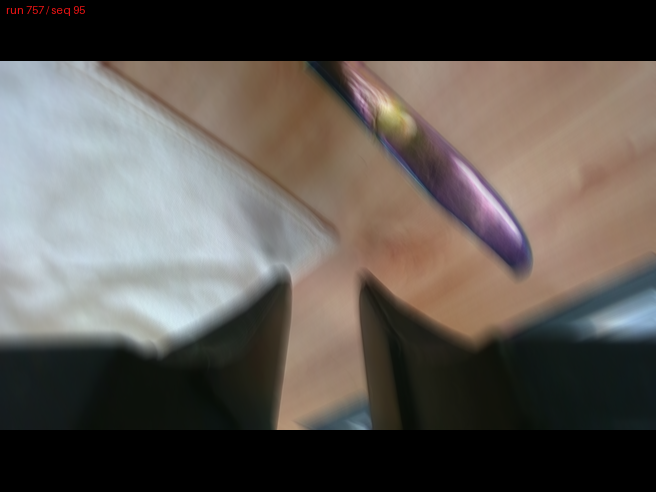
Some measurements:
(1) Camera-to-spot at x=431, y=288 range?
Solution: Estimated at 179 mm.
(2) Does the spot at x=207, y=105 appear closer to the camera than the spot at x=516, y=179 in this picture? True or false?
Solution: True
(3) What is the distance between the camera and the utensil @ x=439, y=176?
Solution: Estimated at 130 mm.
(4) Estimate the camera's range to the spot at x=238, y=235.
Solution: 144 mm, roughly.
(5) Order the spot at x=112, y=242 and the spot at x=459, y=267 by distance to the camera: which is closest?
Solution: The spot at x=112, y=242, I think.
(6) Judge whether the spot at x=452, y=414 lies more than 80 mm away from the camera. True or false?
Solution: False
